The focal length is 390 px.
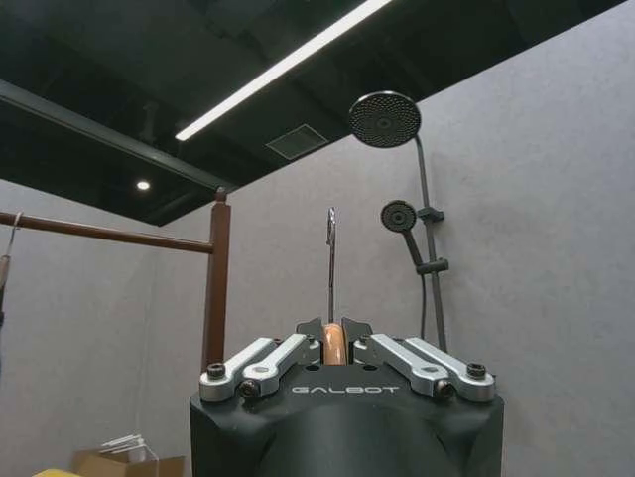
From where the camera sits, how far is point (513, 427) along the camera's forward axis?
1047 millimetres

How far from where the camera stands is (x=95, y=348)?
7.350 ft

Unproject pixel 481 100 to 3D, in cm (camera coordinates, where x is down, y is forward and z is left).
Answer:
(-49.8, 136.3, -59.7)

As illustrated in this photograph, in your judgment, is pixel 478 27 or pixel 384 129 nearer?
pixel 384 129

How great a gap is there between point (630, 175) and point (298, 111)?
10.755 feet

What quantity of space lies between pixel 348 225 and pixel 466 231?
49.7 centimetres

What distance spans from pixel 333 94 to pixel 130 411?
10.132 feet

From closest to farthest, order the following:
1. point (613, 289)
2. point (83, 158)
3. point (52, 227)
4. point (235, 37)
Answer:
point (52, 227) → point (613, 289) → point (235, 37) → point (83, 158)

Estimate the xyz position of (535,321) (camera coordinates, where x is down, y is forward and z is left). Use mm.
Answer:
(224, 1081, -625)

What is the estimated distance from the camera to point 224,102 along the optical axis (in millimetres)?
3602

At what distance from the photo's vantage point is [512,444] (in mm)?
1041

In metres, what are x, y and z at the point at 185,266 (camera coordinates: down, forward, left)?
(0.158, 2.421, 0.798)

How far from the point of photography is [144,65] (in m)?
3.307

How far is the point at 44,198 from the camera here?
221.4cm

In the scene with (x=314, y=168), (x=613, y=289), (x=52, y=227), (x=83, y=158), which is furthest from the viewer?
(x=83, y=158)

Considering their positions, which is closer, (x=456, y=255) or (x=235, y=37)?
(x=456, y=255)

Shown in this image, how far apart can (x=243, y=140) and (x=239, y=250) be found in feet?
8.527

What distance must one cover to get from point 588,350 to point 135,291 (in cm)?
241.5

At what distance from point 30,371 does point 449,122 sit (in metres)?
2.312

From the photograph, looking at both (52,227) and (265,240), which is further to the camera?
(265,240)

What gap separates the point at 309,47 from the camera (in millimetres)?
3122

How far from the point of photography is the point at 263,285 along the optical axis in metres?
1.876

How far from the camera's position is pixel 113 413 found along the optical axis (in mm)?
2216
